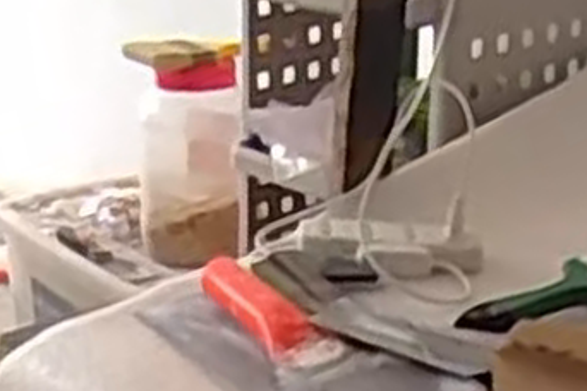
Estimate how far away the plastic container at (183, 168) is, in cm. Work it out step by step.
Opposite edges: (180, 38), (190, 269)
Real size ≈ 30.6 cm
Size in the image = sqrt((190 - 180)^2 + (269 - 38)^2) = 231 px
Focal length ≈ 1350 px
Depth = focal length * real size / size in the image = 1350 * 30.6 / 231 = 178.8 cm
